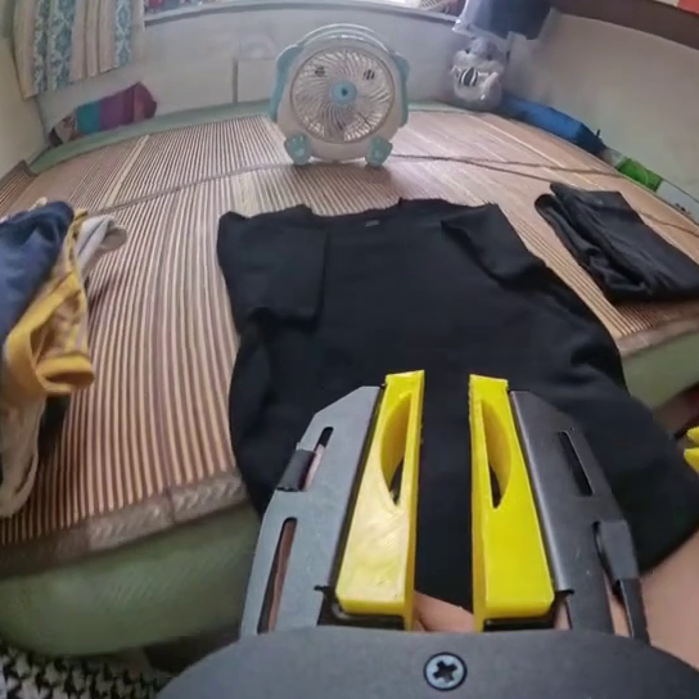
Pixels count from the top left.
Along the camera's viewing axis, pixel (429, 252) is 59cm out.
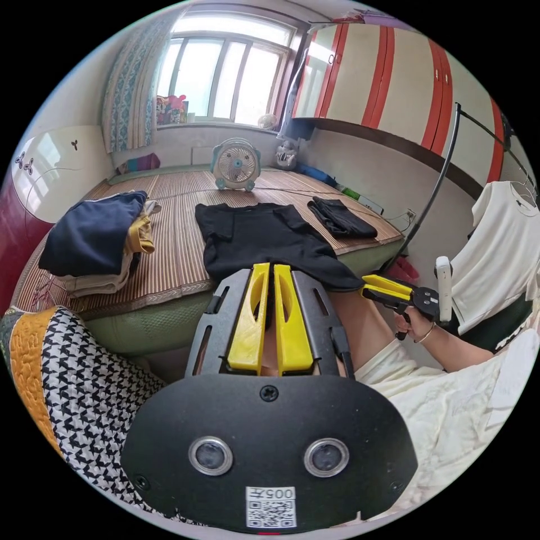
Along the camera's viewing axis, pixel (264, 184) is 121cm out.
